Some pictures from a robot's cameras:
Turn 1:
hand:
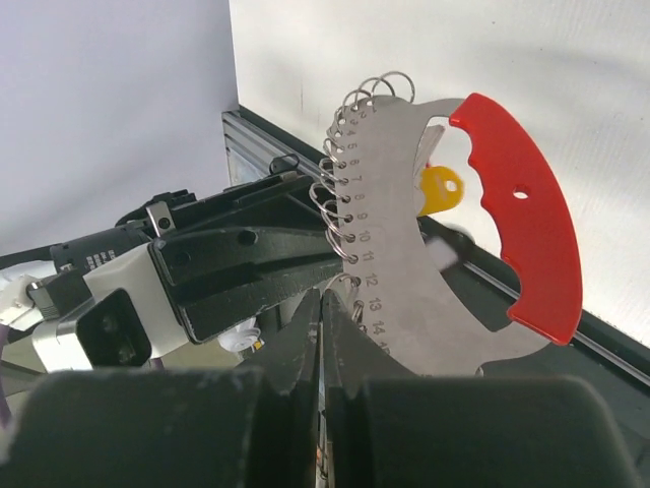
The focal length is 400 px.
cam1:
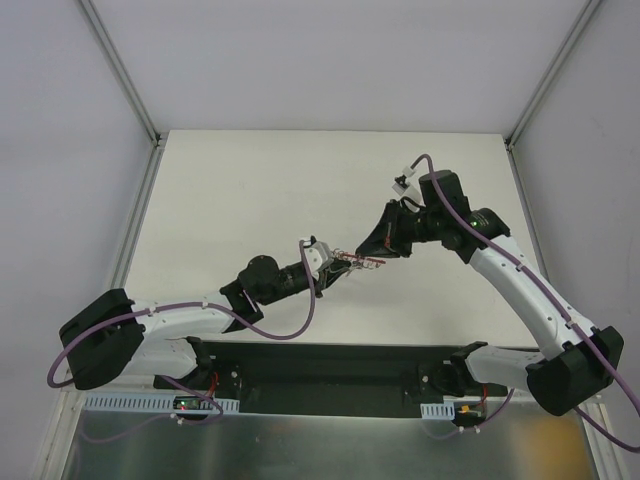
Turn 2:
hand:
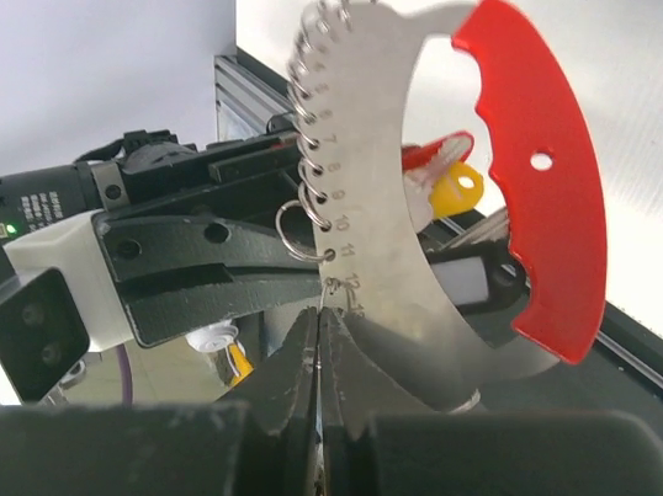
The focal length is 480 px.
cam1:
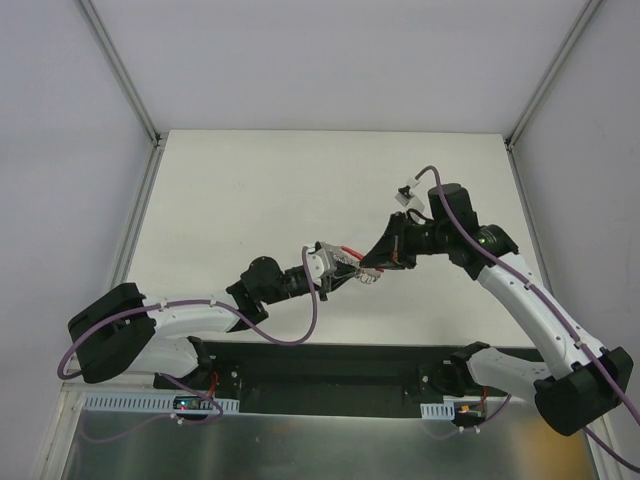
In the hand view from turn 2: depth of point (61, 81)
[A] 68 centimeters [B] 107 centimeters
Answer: [A]
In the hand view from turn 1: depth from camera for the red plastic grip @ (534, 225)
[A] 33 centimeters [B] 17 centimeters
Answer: [B]
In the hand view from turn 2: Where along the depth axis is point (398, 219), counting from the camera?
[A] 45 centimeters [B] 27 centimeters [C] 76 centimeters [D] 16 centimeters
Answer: [D]
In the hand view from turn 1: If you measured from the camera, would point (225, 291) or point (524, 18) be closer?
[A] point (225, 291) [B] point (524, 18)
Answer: [A]
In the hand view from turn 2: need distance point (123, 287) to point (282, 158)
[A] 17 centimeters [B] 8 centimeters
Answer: [B]
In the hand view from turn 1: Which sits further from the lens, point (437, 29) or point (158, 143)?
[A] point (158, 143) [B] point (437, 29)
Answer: [A]
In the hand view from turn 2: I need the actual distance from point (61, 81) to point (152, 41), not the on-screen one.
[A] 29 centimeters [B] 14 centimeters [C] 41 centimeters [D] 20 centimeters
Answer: [B]
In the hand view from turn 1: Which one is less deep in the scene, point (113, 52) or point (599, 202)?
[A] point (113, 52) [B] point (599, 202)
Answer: [B]
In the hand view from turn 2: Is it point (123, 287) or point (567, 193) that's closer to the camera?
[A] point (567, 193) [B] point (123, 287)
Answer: [A]
